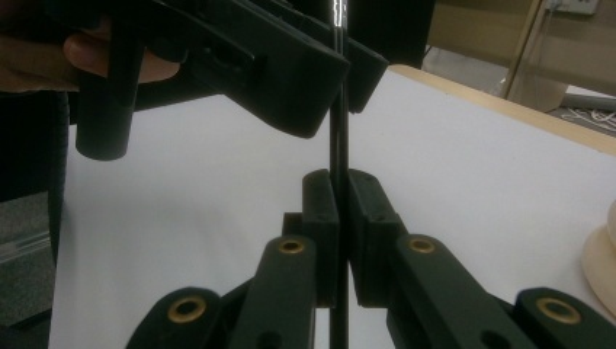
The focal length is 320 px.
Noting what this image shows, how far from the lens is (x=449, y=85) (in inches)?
20.12

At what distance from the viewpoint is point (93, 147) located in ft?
0.60

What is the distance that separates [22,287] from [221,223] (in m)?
1.49

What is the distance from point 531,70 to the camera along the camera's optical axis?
114.5 cm

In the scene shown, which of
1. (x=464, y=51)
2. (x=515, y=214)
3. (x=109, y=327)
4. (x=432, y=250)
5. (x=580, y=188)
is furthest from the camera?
(x=464, y=51)

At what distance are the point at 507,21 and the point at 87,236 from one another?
56.60 inches

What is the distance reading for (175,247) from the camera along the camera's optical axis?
241 millimetres

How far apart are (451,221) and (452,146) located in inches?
4.80

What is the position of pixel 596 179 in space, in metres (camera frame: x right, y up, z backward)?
(0.273, -0.005, -0.296)

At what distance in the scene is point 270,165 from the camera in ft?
1.07

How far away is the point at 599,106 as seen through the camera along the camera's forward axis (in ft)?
4.45

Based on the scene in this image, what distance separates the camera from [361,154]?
1.103ft

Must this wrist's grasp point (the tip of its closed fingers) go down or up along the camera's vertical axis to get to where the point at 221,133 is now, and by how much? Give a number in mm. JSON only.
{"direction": "up", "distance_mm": 56}

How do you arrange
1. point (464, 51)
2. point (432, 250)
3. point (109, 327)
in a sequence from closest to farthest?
point (432, 250) < point (109, 327) < point (464, 51)

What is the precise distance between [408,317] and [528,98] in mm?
1463

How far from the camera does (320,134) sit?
1.220ft

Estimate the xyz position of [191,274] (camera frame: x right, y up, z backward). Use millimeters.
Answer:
(-82, -70, -222)

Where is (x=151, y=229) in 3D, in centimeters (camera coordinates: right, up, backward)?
(-12.7, -4.5, -25.6)

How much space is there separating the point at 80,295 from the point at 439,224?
0.870ft

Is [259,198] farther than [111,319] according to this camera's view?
Yes

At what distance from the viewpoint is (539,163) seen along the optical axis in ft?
1.04

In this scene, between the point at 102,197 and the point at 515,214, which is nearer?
the point at 515,214

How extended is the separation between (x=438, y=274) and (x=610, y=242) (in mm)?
204

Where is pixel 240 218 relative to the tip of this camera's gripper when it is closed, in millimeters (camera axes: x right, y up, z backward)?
(-65, -31, -152)

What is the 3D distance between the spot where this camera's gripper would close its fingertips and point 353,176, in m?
0.01

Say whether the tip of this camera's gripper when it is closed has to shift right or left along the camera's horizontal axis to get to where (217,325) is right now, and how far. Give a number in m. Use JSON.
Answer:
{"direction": "left", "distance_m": 0.024}
